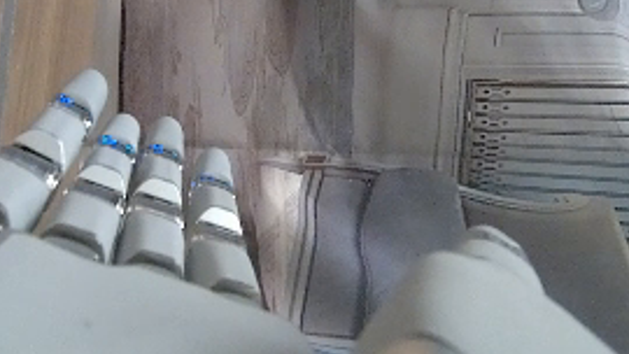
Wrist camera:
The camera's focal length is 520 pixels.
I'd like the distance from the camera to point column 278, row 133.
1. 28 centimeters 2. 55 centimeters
2. 55 centimeters

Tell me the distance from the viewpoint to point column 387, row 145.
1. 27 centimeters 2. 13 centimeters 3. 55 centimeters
3. 55 centimeters

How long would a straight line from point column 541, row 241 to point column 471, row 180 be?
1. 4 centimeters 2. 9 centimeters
2. 9 centimeters

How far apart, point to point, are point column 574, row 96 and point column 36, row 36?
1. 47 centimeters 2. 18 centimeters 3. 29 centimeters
1. 47 centimeters

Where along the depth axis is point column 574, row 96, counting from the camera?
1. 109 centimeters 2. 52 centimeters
2. 52 centimeters

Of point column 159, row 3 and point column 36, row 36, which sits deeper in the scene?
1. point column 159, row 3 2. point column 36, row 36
1. point column 159, row 3

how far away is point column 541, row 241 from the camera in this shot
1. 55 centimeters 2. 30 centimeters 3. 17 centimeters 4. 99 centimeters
1. 55 centimeters

